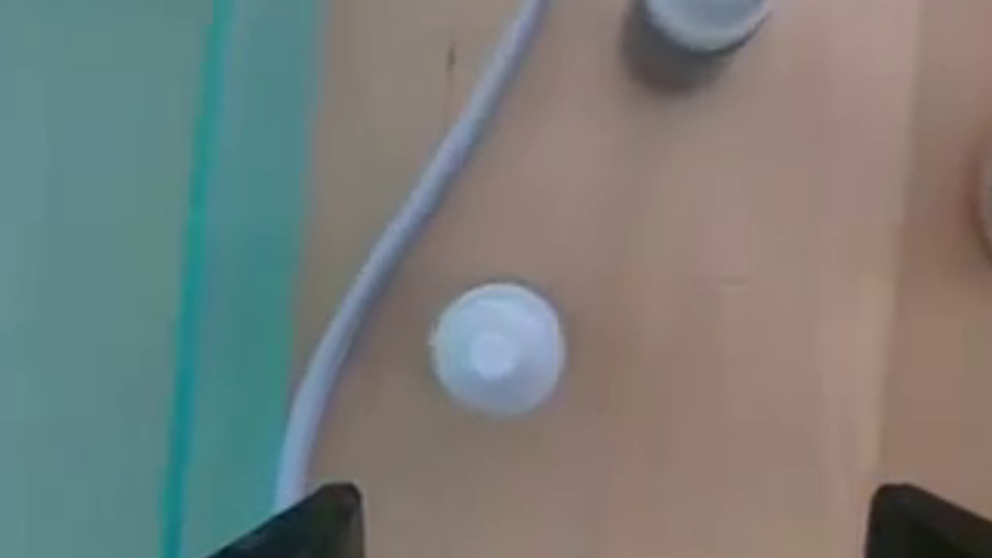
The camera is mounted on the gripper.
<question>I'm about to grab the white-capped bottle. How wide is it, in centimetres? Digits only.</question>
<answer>1.7</answer>
